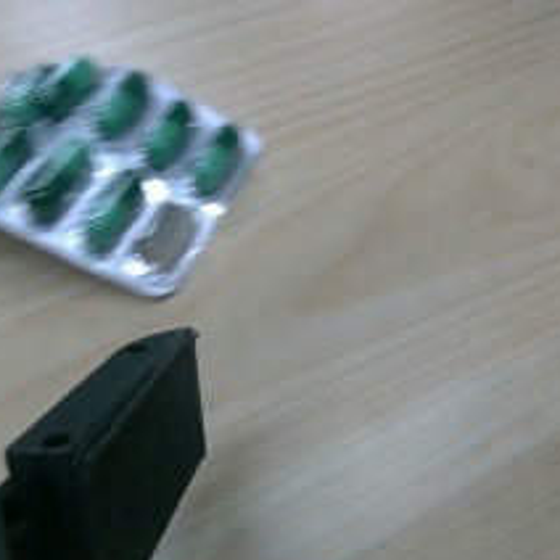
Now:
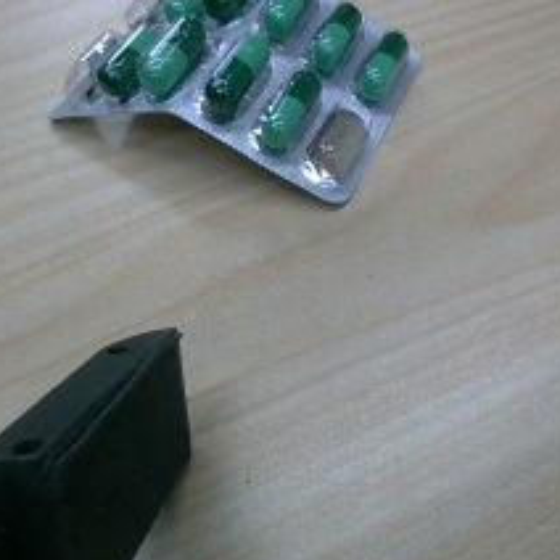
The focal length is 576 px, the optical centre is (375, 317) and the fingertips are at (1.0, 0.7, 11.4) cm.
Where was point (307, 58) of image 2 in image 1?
[140, 152]
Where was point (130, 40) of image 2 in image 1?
out of view
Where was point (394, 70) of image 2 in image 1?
[228, 160]
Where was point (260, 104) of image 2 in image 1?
[81, 204]
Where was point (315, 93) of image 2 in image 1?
[139, 190]
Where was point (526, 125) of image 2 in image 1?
[356, 207]
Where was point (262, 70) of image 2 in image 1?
[82, 171]
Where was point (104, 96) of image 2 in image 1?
out of view
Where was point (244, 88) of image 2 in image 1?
[63, 190]
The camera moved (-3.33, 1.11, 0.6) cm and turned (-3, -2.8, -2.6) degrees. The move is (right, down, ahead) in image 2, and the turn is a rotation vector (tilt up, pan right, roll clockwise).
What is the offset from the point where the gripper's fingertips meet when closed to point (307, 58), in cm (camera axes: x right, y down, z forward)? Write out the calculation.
Same point in image 1: (140, 152)
Lens distortion: small
Without the rotation = (140, 152) rotated by (3, 2.8, 2.6) degrees = (177, 112)
Shift in x = 177 - 307 = -130 px
Pixels from centre = 177 - 375 = -198 px
Depth = (focal length * move right - pixels from centre * move ahead) / shift = (576 * (-3.33) - (-198) * 0.6) / (-130) = (-1918.08 - (-118.8)) / (-130) = -1799.28 / (-130) = 13.8 cm
Right of the camera = (x - centre x) * depth / focal length = (307 - 375) * 13.8 / 576 = -1.6 cm
Down from the camera = (y - centre y) * depth / focal length = (58 - 317) * 13.8 / 576 = -6.2 cm
Offset = (right, down, depth) - fingertips = (-1.6, -6.2, 13.8) - (1.0, 0.7, 11.4) = (-2.6, -6.9, 2.4) cm
Between the fingers? no
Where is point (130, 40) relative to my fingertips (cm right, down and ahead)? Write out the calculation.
Same point in image 1: out of view, so can't triangulate
Depth by eye ≈ 12.8 cm
Right of the camera = (x - centre x) * depth / focal length = (130 - 375) * 12.8 / 576 = -5.4 cm
Down from the camera = (y - centre y) * depth / focal length = (40 - 317) * 12.8 / 576 = -6.2 cm
Offset = (right, down, depth) - fingertips = (-5.4, -6.2, 12.8) - (1.0, 0.7, 11.4) = (-6.4, -6.9, 1.4) cm
Between the fingers? no
